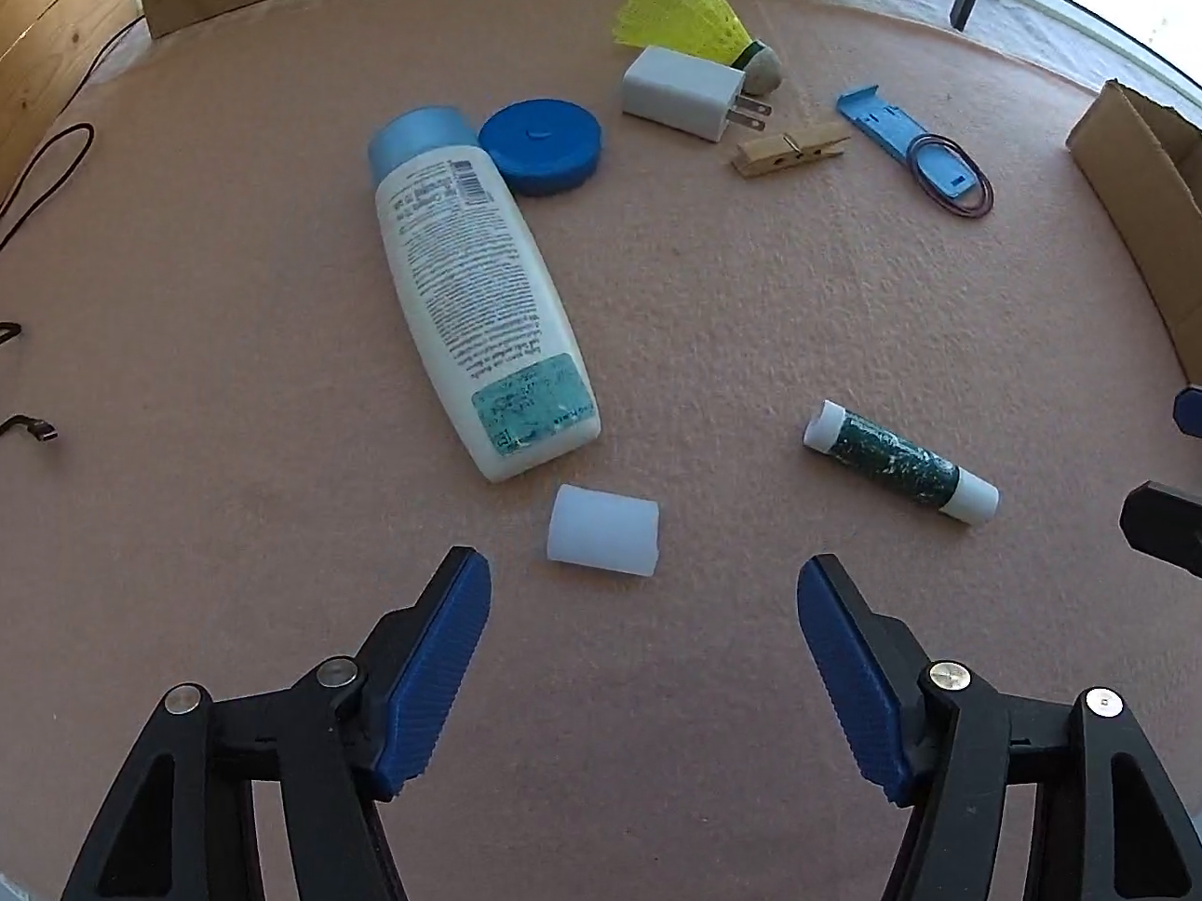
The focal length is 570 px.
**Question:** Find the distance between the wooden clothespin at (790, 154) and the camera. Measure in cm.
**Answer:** In this image, the depth of the wooden clothespin at (790, 154) is roughly 22.1 cm.

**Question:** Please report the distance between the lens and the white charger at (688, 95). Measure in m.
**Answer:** From the lens, the white charger at (688, 95) is about 0.213 m away.

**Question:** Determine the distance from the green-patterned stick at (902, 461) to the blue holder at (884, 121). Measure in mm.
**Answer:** The 3D distance between the green-patterned stick at (902, 461) and the blue holder at (884, 121) comes to 189 mm.

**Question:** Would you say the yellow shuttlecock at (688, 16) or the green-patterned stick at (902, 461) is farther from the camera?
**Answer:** Between the yellow shuttlecock at (688, 16) and the green-patterned stick at (902, 461), the greater distance from the camera belongs to the yellow shuttlecock.

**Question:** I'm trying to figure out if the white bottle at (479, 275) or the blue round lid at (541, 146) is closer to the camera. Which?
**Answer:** Looking at the white bottle at (479, 275) and the blue round lid at (541, 146), what sits nearer the lens is the white bottle.

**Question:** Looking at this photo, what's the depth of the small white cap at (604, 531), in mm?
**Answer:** From the viewpoint of this photo, the small white cap at (604, 531) is 151 mm away.

